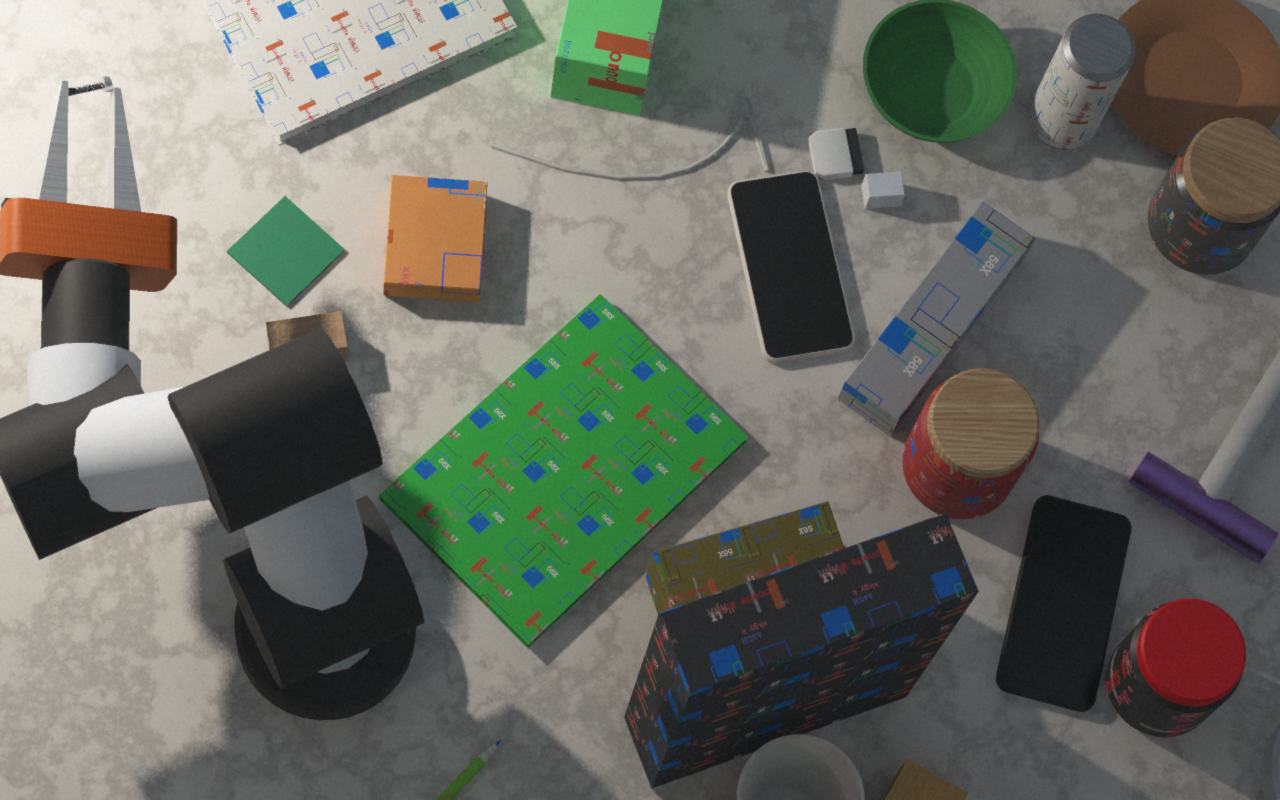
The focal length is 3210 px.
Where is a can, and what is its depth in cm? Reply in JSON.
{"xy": [1081, 81], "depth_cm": 230.3}
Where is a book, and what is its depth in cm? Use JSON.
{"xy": [563, 469], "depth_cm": 229.7}
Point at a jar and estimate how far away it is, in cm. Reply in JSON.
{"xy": [1217, 197], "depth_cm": 229.0}
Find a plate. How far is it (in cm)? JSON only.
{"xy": [1196, 69], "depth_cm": 244.4}
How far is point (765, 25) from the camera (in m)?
2.432
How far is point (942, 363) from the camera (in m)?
2.324
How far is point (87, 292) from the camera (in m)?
2.116
